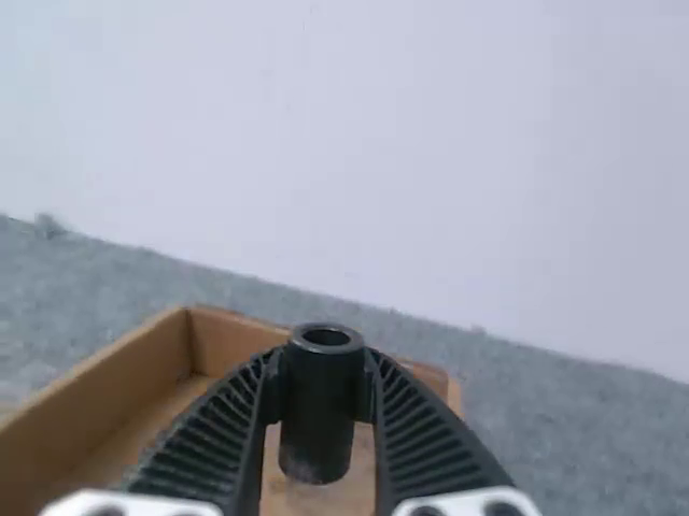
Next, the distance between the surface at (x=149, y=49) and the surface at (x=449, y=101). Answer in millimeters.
294 mm.

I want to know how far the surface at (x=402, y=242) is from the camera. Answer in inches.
18.2 in.

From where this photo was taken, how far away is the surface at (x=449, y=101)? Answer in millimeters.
415 mm.

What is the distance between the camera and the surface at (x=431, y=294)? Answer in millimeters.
467 mm.

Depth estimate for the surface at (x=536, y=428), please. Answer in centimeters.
36.5 cm.

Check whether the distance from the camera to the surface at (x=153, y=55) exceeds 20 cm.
Yes.

